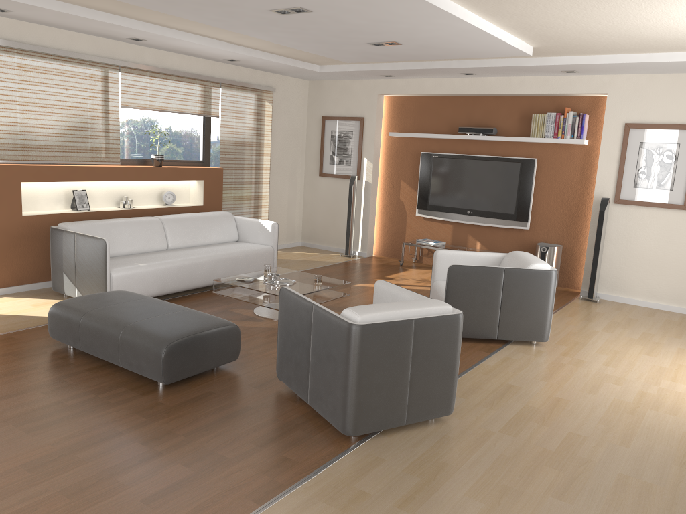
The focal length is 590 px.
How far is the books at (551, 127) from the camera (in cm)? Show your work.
Edge pixels: (552, 112), (548, 138)
Actual span ~ 30.8 cm
Span in pixels = sqrt((552 - 548)**2 + (138 - 112)**2) = 26 px
Distance from the camera = focal length * actual span / span in pixels = 590 * 30.8 / 26 = 698.9 cm
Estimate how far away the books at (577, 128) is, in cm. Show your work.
Edge pixels: (577, 116), (575, 139)
Actual span ~ 26.5 cm
Span in pixels = sqrt((577 - 575)**2 + (139 - 116)**2) = 23 px
Distance from the camera = focal length * actual span / span in pixels = 590 * 26.5 / 23 = 679.8 cm
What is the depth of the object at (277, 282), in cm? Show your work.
Edge pixels: (263, 279), (295, 283)
Actual span ~ 28.7 cm
Span in pixels = sqrt((295 - 263)**2 + (283 - 279)**2) = 32 px
Distance from the camera = focal length * actual span / span in pixels = 590 * 28.7 / 32 = 529.2 cm
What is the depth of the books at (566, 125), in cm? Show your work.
Edge pixels: (567, 107), (563, 138)
Actual span ~ 37.0 cm
Span in pixels = sqrt((567 - 563)**2 + (138 - 107)**2) = 31 px
Distance from the camera = focal length * actual span / span in pixels = 590 * 37.0 / 31 = 704.2 cm
